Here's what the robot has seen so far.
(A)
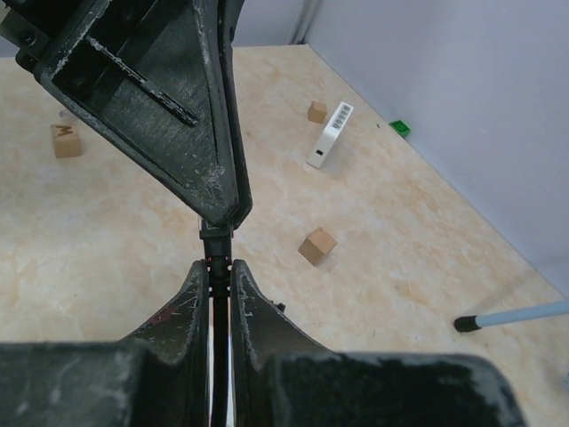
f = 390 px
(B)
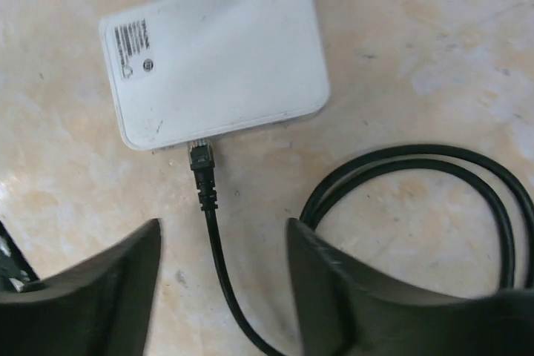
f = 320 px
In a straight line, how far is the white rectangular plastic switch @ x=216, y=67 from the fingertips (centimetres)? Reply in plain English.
From the fingertips, the distance to the white rectangular plastic switch @ x=216, y=67 comes to 7.4 centimeters.
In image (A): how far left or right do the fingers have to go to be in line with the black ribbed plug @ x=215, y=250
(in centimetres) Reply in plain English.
The arm's lateral step to align the jaws with the black ribbed plug @ x=215, y=250 is 0.3 centimeters to the left.
